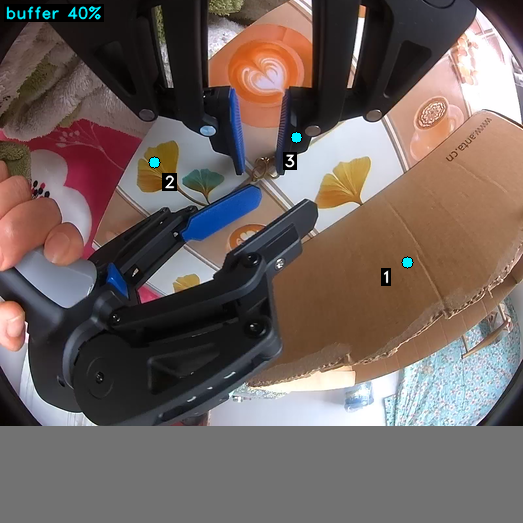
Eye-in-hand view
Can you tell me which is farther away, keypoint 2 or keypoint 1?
keypoint 2
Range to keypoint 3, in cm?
8.5
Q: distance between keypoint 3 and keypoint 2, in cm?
10.8
